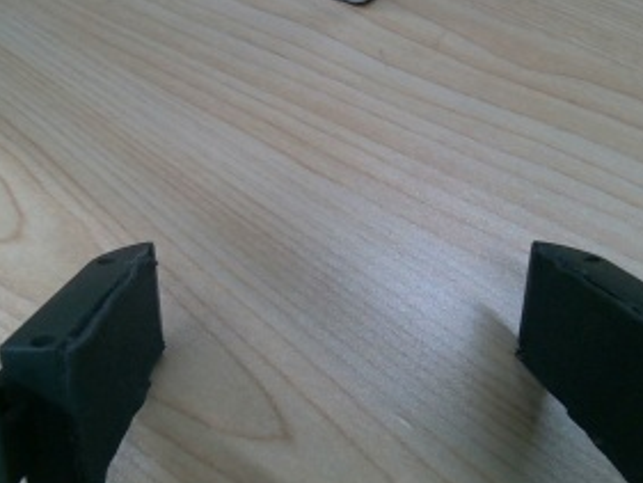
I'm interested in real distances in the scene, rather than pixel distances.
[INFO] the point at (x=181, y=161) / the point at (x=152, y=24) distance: 5.5 cm
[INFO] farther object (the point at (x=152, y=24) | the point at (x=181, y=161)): the point at (x=152, y=24)
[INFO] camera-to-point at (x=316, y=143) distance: 12.8 cm
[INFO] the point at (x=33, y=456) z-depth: 5.8 cm
